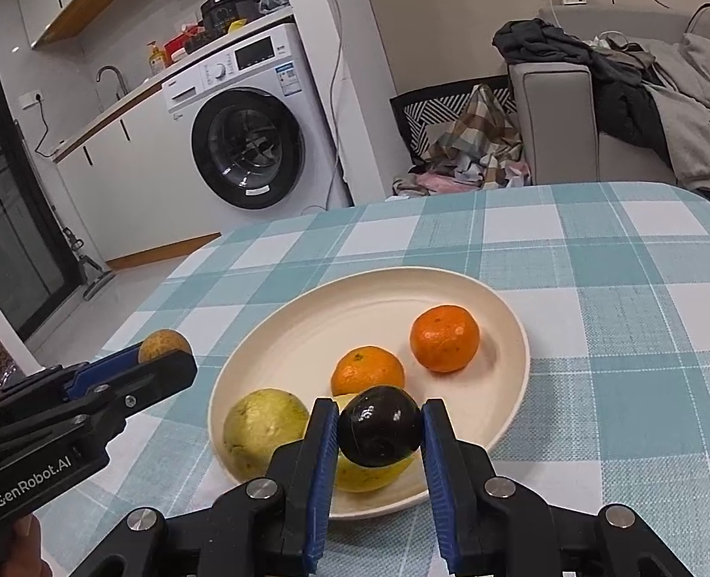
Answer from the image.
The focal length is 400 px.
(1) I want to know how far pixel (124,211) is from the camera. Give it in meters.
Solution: 2.29 m
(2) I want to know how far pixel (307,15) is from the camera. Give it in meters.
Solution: 1.27 m
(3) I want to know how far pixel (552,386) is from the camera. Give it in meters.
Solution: 0.21 m
